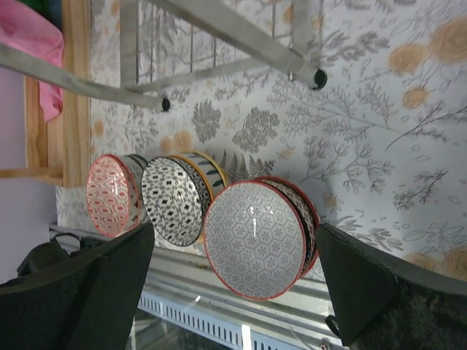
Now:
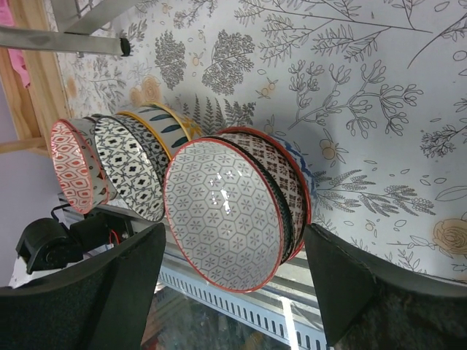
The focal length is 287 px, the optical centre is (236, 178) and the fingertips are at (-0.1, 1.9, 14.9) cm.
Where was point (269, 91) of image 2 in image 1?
[287, 154]
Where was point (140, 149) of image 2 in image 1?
[176, 186]
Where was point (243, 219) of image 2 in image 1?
[261, 247]
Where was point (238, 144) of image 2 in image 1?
[276, 187]
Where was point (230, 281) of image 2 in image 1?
[254, 292]
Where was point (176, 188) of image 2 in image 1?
[215, 217]
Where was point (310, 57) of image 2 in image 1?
[320, 135]
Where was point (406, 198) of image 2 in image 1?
[383, 238]
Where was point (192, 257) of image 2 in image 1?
[221, 273]
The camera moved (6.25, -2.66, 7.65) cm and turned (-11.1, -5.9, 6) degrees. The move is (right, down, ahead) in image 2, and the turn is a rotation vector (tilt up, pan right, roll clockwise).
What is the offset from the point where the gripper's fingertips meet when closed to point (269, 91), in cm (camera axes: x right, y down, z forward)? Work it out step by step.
In image 1: (287, 154)
Lens distortion: small
Corrected for the turn = (287, 154) rotated by (11.1, 5.9, -6) degrees = (315, 88)
Disparity in x = 315 - 269 = 46 px
Pixels from centre = 315 - 236 = 79 px
Depth = (focal length × move right - pixels from centre × move ahead) / disparity = (287 × 6.25 - 79 × 7.65) / 46 = (1793.75 - 604.35) / 46 = 1189.4 / 46 = 25.9 cm
Right of the camera = (x - centre x) × depth / focal length = (269 - 236) × 25.9 / 287 = 3.0 cm
Down from the camera = (y - centre y) × depth / focal length = (91 - 178) × 25.9 / 287 = -7.9 cm
Offset = (right, down, depth) - fingertips = (3.0, -7.9, 25.9) - (-0.1, 1.9, 14.9) = (3.1, -9.8, 11.0) cm
If I closed now, would that point be between the fingertips? no
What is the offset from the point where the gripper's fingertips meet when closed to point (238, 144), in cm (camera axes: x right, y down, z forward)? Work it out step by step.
In image 1: (276, 187)
Lens distortion: small
Corrected for the turn = (276, 187) rotated by (11.1, 5.9, -6) degrees = (305, 125)
Disparity in x = 305 - 238 = 67 px
Pixels from centre = 305 - 236 = 69 px
Depth = (focal length × move right - pixels from centre × move ahead) / disparity = (287 × 6.25 - 69 × 7.65) / 67 = (1793.75 - 527.85) / 67 = 1265.9 / 67 = 18.9 cm
Right of the camera = (x - centre x) × depth / focal length = (238 - 236) × 18.9 / 287 = 0.1 cm
Down from the camera = (y - centre y) × depth / focal length = (144 - 178) × 18.9 / 287 = -2.2 cm
Offset = (right, down, depth) - fingertips = (0.1, -2.2, 18.9) - (-0.1, 1.9, 14.9) = (0.2, -4.1, 4.0) cm
If I closed now, would that point be between the fingertips? no
